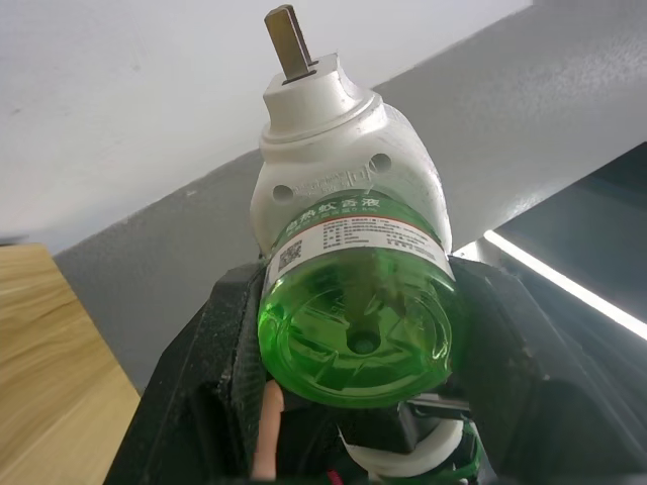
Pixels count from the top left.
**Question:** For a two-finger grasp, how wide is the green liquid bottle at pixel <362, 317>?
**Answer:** 3.7 centimeters.

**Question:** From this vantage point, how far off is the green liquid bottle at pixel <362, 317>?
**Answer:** 7.6 centimeters.

